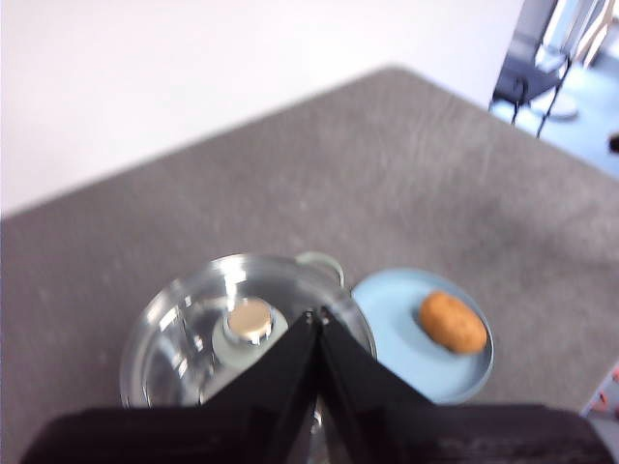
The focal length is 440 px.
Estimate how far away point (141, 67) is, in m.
0.737
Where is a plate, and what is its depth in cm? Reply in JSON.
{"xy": [396, 310], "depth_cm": 63.5}
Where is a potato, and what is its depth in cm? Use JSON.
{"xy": [453, 322], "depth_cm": 57.0}
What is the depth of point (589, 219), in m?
0.795
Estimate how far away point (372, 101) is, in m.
1.048
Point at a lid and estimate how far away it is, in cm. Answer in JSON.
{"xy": [194, 320], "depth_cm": 47.5}
